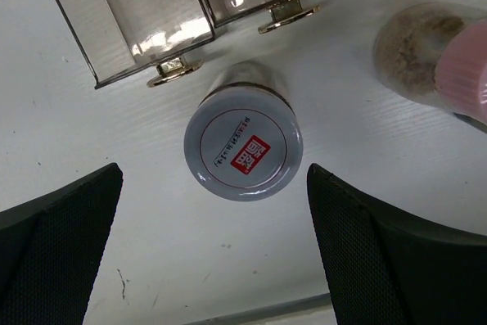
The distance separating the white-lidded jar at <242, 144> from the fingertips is 2.2cm.
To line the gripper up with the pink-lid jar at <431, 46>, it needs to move 14.4cm to the right.
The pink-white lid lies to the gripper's right.
